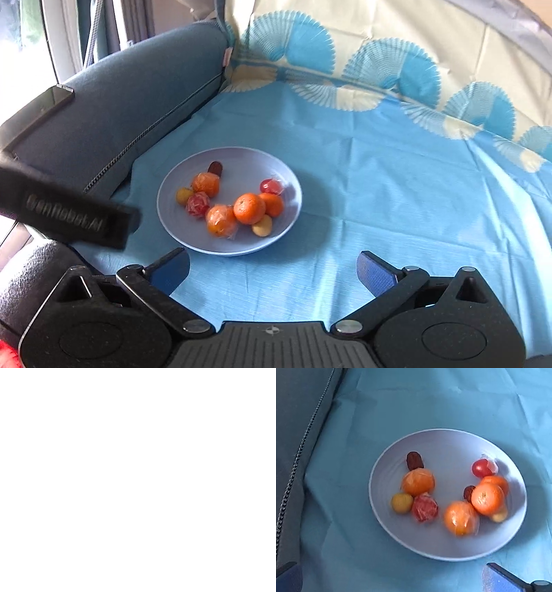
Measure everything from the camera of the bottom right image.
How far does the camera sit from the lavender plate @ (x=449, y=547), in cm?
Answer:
about 29.9cm
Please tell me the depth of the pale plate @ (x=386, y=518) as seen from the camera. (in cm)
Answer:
about 31.0cm
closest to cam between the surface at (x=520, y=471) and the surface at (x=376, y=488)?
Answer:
the surface at (x=376, y=488)
